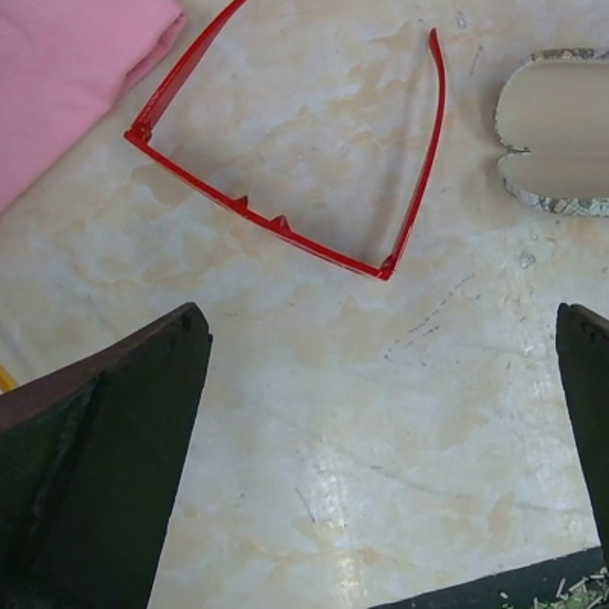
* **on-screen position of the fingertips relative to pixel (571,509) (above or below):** above
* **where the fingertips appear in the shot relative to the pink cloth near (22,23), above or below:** below
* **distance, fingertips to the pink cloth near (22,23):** 26.3 cm
